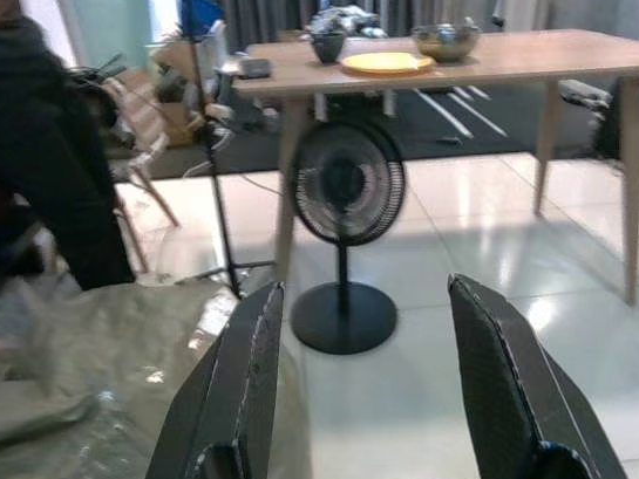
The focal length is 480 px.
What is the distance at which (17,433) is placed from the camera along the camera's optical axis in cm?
61.2

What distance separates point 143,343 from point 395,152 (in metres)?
0.718

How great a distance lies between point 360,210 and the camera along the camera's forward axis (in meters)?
1.144

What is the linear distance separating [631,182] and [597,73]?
39.1 centimetres

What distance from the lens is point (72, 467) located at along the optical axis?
59.2 cm

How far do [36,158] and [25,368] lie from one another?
0.399m

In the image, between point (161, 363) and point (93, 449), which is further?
point (161, 363)

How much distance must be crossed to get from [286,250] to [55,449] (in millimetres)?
683

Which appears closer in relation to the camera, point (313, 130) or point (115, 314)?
point (115, 314)

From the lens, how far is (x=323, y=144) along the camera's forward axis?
1125 mm

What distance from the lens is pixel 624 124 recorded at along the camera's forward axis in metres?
1.217

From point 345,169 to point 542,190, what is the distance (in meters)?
1.022

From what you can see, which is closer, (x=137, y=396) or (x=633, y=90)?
(x=137, y=396)

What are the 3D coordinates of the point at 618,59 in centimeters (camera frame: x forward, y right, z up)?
(108.0, 69.0, 41.7)

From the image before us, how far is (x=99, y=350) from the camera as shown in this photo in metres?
0.765

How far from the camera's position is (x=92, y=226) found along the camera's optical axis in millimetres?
1014

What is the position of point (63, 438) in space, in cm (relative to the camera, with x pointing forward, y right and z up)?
(61.8, -32.7, -25.5)

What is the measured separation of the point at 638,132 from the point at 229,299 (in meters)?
1.092

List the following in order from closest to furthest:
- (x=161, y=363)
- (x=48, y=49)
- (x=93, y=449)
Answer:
(x=93, y=449)
(x=161, y=363)
(x=48, y=49)

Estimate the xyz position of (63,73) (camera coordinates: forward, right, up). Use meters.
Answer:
(0.999, -0.534, 0.349)

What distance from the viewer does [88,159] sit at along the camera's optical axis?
1.037 meters

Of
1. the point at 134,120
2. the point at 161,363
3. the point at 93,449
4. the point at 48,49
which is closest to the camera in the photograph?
the point at 93,449

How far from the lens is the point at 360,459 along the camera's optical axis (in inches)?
38.53
